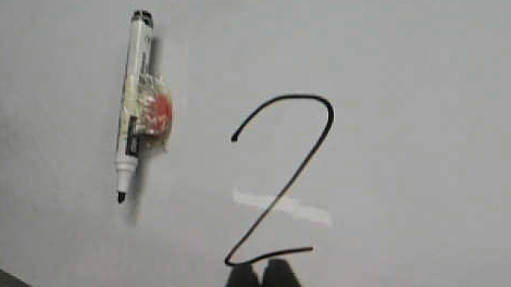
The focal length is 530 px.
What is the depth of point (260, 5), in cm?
34.0
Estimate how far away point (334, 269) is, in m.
0.271
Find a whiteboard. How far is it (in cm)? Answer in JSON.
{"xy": [432, 50], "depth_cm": 26.7}
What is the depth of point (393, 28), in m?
0.282
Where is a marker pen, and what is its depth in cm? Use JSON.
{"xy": [135, 103], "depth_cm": 35.6}
